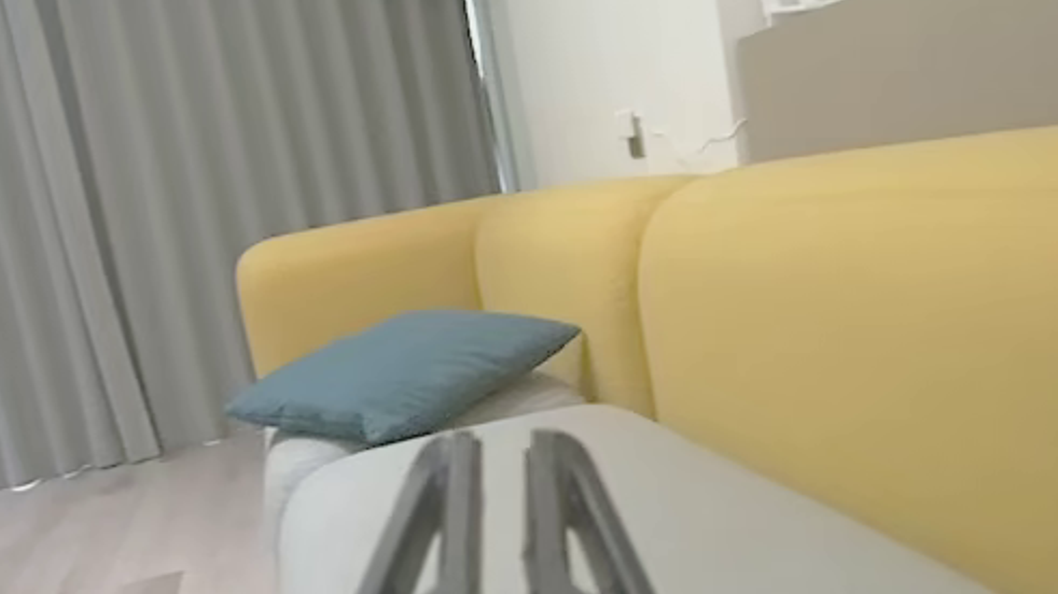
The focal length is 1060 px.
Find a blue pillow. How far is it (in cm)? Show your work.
Pixel: (395, 377)
Edge pixels: (279, 430), (545, 319)
Apparent size = √((545 - 279)² + (430 - 319)²) = 288 px
True size ≈ 50.0 cm
Depth = focal length × true size / apparent size = 1060 × 50.0 / 288 = 184.0 cm
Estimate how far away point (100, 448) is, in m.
3.578
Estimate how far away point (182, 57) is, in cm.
350.8
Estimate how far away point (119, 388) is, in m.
3.553
